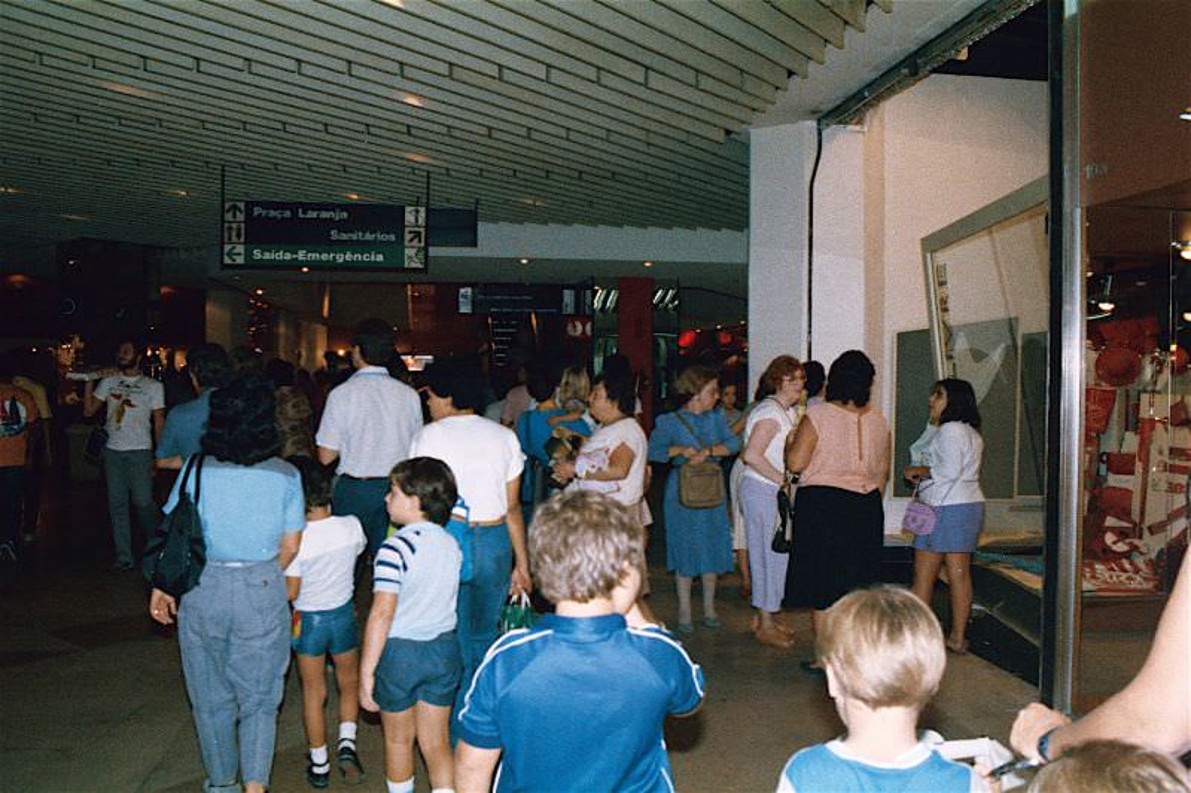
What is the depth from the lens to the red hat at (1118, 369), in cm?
530.1
